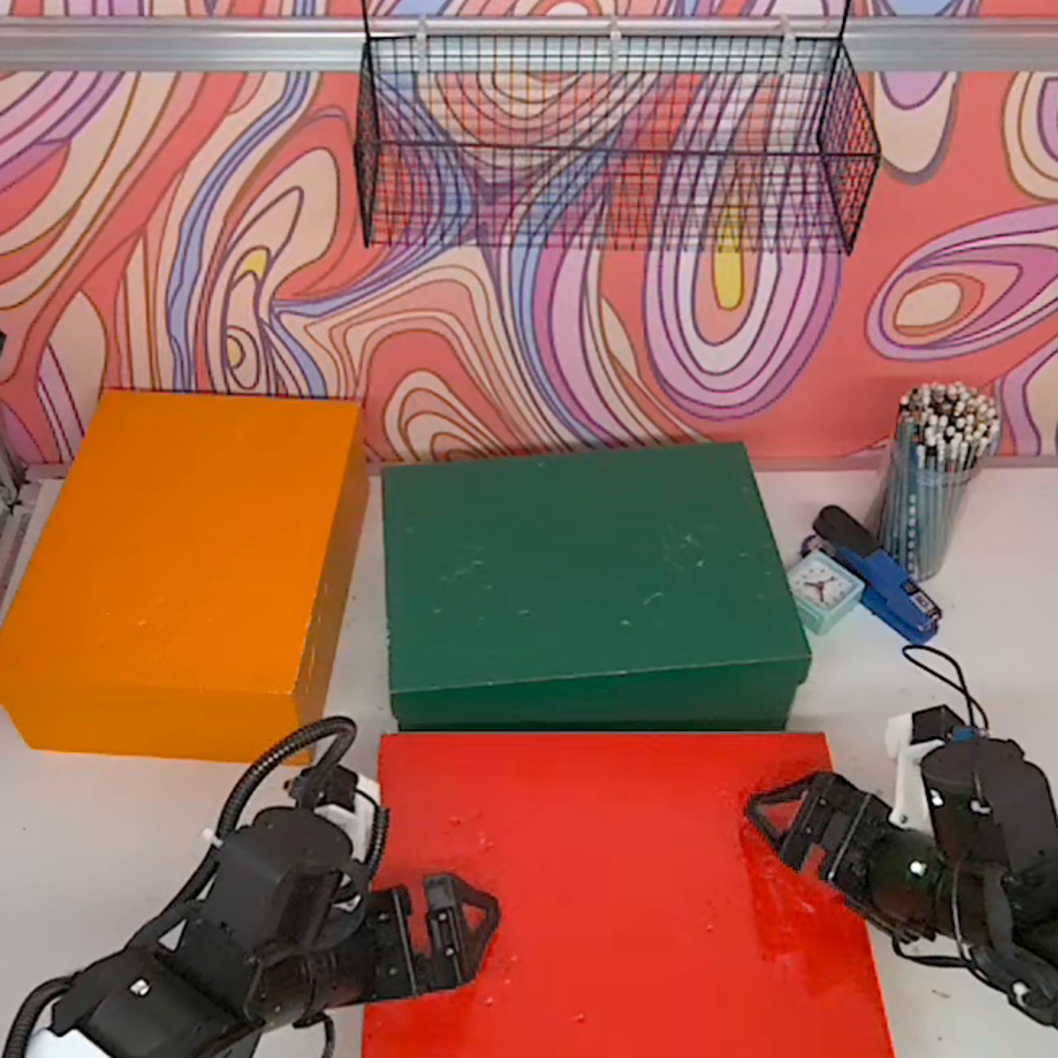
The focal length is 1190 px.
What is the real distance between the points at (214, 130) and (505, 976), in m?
0.71
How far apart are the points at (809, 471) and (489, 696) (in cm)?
47.2
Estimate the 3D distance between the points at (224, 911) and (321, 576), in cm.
41.8
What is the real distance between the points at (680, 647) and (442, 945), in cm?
33.6
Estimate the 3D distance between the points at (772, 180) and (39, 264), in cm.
66.2
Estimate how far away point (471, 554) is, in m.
1.00
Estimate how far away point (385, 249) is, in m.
1.08
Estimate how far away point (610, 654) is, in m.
0.94
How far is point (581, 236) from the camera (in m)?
1.08
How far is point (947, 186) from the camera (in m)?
1.03
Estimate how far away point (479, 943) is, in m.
0.73
